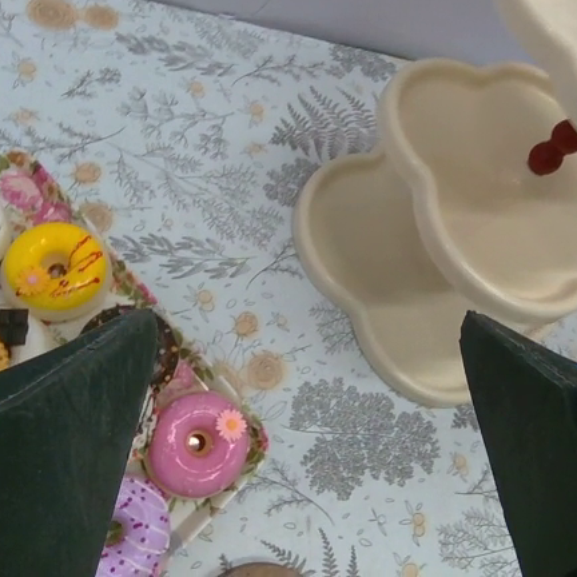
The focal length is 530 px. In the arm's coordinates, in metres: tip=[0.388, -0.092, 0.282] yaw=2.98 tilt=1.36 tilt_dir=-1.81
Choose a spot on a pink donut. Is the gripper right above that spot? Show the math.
Pink donut: pixel (195, 456)
Spot straight below the gripper: (183, 435)
Offset right in the image ≈ 0.010 m
Offset up in the image ≈ -0.012 m
Image right, in the arm's axes = (cos(yaw), sin(yaw)) = (cos(2.98), sin(2.98)) = (-0.987, 0.161)
Image up, in the arm's axes = (-sin(yaw), cos(yaw)) = (-0.161, -0.987)
Move = offset right * image right + offset up * image up = 0.010 * (-0.987, 0.161) + (-0.012) * (-0.161, -0.987) = (-0.008, 0.013) m
Target = tip + move = (0.388, -0.092) + (-0.008, 0.013) = (0.380, -0.079) m
Length of the move = sqrt((-0.008)^2 + 0.013^2) = 0.015 m
Lined up (within 0.02 m)? 0.015 < 0.02, so yes
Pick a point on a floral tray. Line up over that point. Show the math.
Floral tray: pixel (14, 176)
Spot straight below the gripper: (183, 435)
Offset right in the image ≈ -0.143 m
Offset up in the image ≈ 0.177 m
Image right, in the arm's axes = (cos(yaw), sin(yaw)) = (cos(2.98), sin(2.98)) = (-0.987, 0.161)
Image up, in the arm's axes = (-sin(yaw), cos(yaw)) = (-0.161, -0.987)
Move = offset right * image right + offset up * image up = -0.143 * (-0.987, 0.161) + 0.177 * (-0.161, -0.987) = (0.113, -0.198) m
Target = tip + move = (0.388, -0.092) + (0.113, -0.198) = (0.501, -0.290) m
Length of the move = sqrt(0.113^2 + (-0.198)^2) = 0.228 m
Lined up already (within 0.02 m)? 0.228 >= 0.02, so no
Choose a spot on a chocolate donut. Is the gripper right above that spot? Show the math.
Chocolate donut: pixel (168, 349)
Spot straight below the gripper: (183, 435)
Offset right in the image ≈ -0.016 m
Offset up in the image ≈ 0.054 m
Image right, in the arm's axes = (cos(yaw), sin(yaw)) = (cos(2.98), sin(2.98)) = (-0.987, 0.161)
Image up, in the arm's axes = (-sin(yaw), cos(yaw)) = (-0.161, -0.987)
Move = offset right * image right + offset up * image up = -0.016 * (-0.987, 0.161) + 0.054 * (-0.161, -0.987) = (0.007, -0.056) m
Target = tip + move = (0.388, -0.092) + (0.007, -0.056) = (0.395, -0.148) m
Length of the move = sqrt(0.007^2 + (-0.056)^2) = 0.056 m
Lined up (within 0.02 m)? 0.056 >= 0.02, so no
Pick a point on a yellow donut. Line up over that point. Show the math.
Yellow donut: pixel (55, 269)
Spot straight below the gripper: (183, 435)
Offset right in the image ≈ -0.099 m
Offset up in the image ≈ 0.106 m
Image right, in the arm's axes = (cos(yaw), sin(yaw)) = (cos(2.98), sin(2.98)) = (-0.987, 0.161)
Image up, in the arm's axes = (-sin(yaw), cos(yaw)) = (-0.161, -0.987)
Move = offset right * image right + offset up * image up = -0.099 * (-0.987, 0.161) + 0.106 * (-0.161, -0.987) = (0.081, -0.121) m
Target = tip + move = (0.388, -0.092) + (0.081, -0.121) = (0.469, -0.213) m
Length of the move = sqrt(0.081^2 + (-0.121)^2) = 0.146 m
Lined up already (within 0.02 m)? 0.146 >= 0.02, so no
